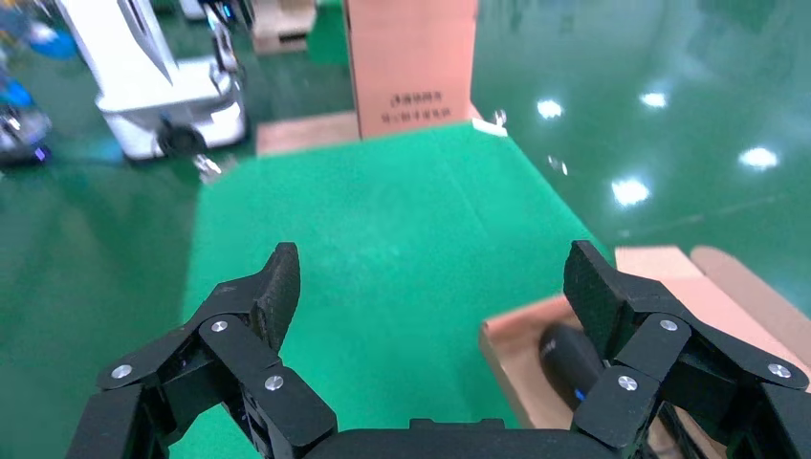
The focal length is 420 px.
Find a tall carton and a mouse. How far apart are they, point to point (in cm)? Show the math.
Tall carton: at (411, 57), depth ≈ 127.9 cm
Mouse: at (565, 359), depth ≈ 43.4 cm
Gap in the image plane ≈ 68.9 cm
Depth gap = 127.9 - 43.4 = 84.5 cm
Distance = √(gap in the image plane² + depth gap²) = √(68.9² + 84.5²) = 109.0 cm
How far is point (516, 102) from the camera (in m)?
2.021
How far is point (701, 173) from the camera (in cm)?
160.3
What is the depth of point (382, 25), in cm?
120.0
